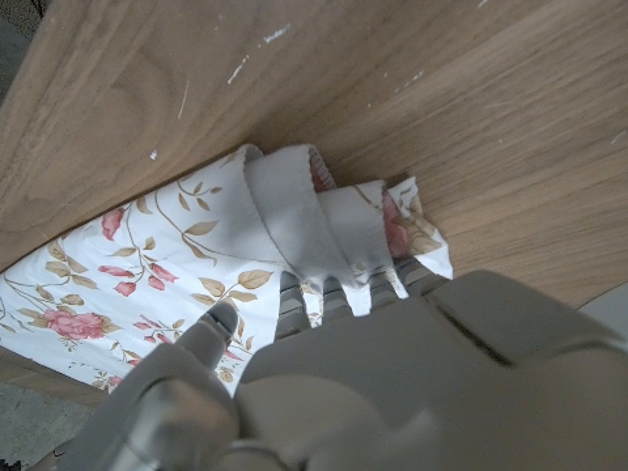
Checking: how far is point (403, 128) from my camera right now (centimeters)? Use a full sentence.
The estimated depth of point (403, 128) from the camera is 14.3 cm.

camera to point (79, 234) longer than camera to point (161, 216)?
Yes.

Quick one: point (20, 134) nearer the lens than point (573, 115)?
No.

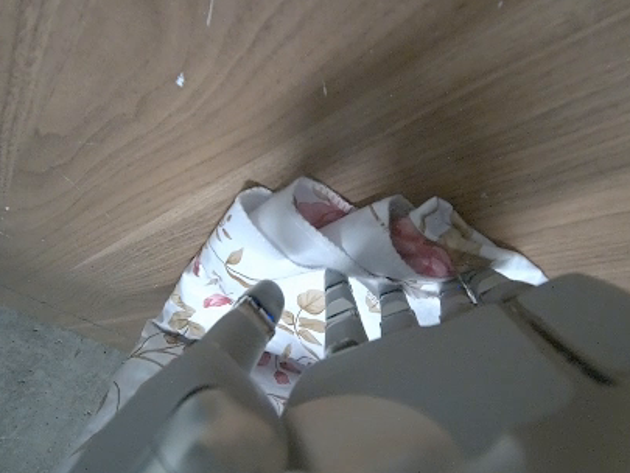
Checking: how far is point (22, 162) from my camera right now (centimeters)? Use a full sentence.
The estimated depth of point (22, 162) from the camera is 25.9 cm.

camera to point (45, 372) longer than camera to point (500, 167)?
Yes.

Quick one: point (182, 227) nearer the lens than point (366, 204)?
No.

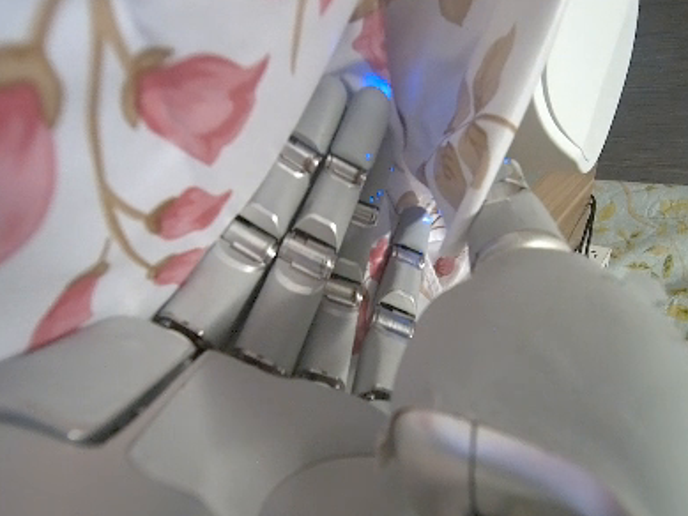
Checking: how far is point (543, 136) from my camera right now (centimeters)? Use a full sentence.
The estimated depth of point (543, 136) from the camera is 28.8 cm.

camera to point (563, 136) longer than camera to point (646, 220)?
No.

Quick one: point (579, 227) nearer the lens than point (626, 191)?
Yes.

